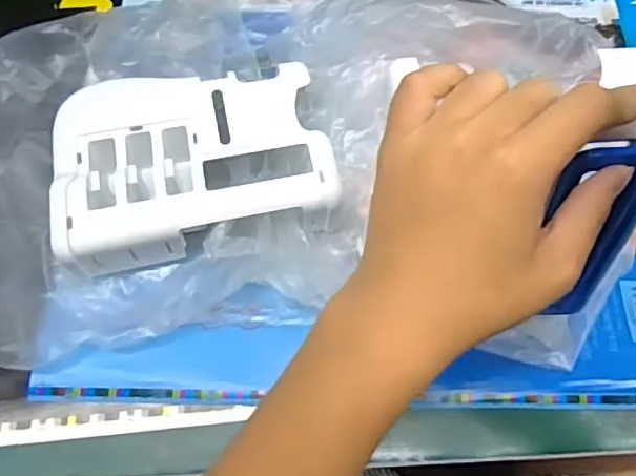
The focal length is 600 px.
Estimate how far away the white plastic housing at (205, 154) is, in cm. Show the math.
Edges: (49, 194), (330, 141)
Real span ≈ 19.6 cm
Apparent span = sqrt((330 - 49)^2 + (194 - 141)^2) = 286 px
Depth = focal length * real span / apparent span = 600 * 19.6 / 286 = 41.1 cm
